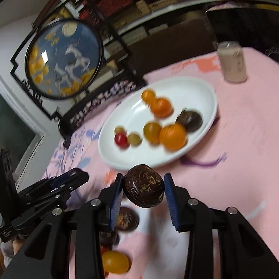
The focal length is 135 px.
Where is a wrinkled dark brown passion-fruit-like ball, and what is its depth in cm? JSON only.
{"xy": [144, 189], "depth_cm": 10.7}
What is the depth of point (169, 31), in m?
0.730
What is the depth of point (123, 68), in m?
0.396
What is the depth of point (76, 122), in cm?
49.4
